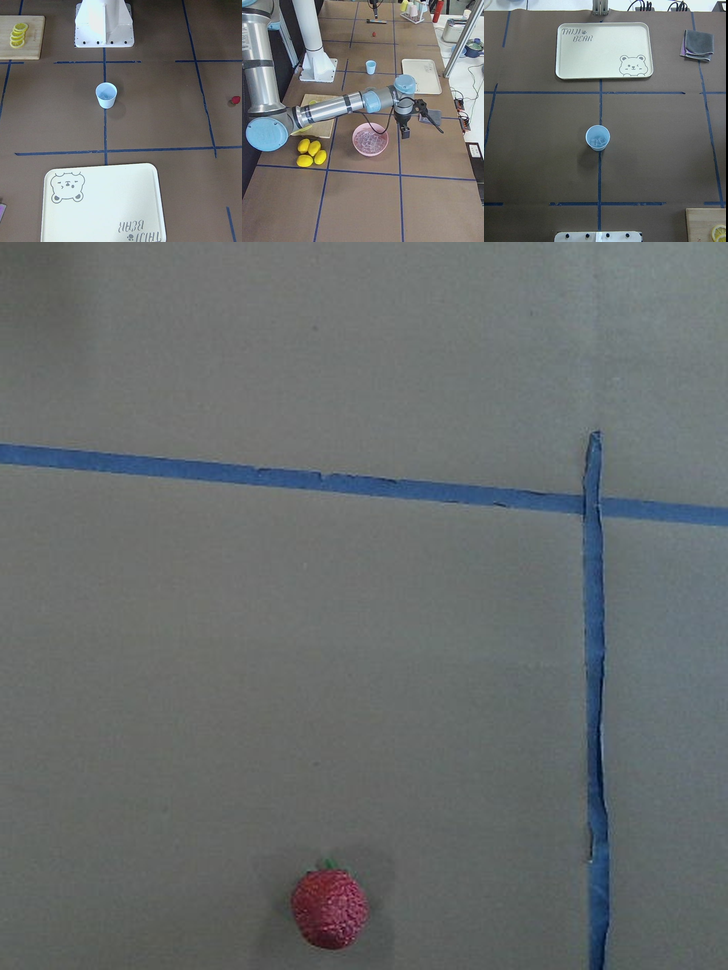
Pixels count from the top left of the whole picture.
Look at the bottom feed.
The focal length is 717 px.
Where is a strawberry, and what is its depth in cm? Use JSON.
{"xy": [329, 909], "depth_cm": 28.1}
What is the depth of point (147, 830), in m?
0.311
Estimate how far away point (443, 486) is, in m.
0.349
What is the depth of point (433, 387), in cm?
35.9
